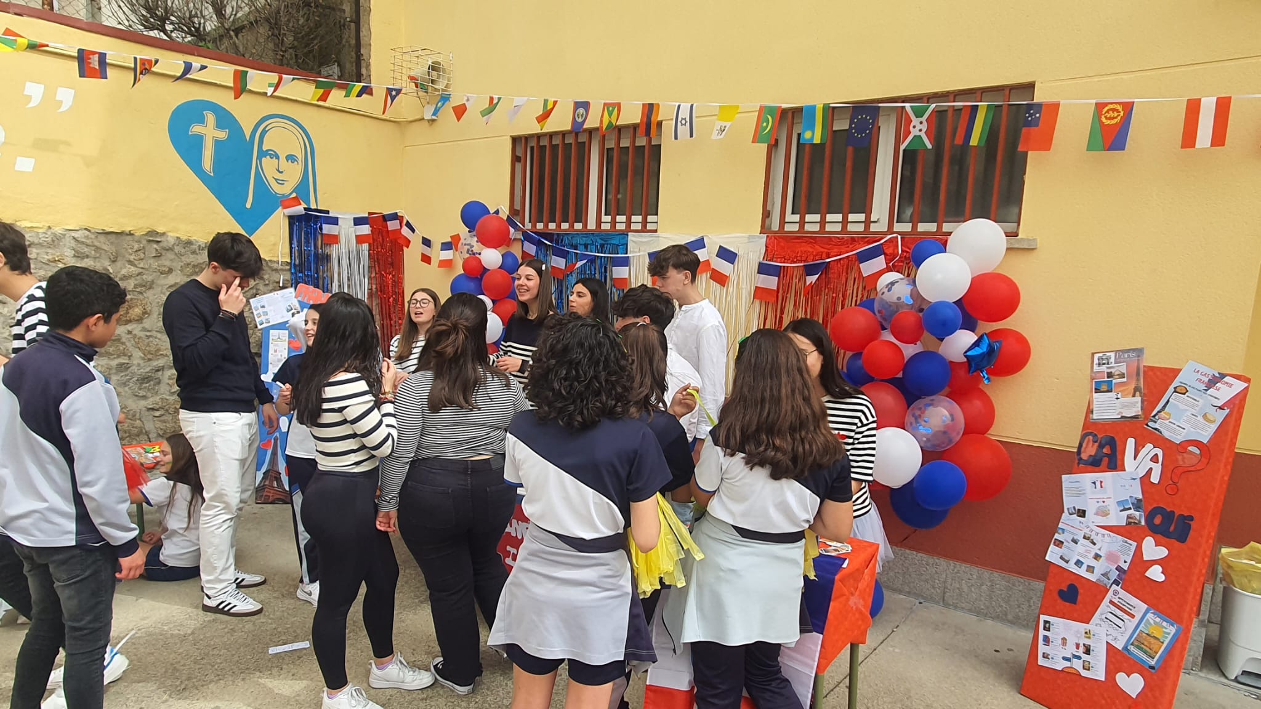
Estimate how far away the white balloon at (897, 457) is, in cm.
341.6
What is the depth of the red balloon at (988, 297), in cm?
347.7
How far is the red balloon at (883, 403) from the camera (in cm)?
365.4
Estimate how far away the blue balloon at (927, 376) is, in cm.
353.7
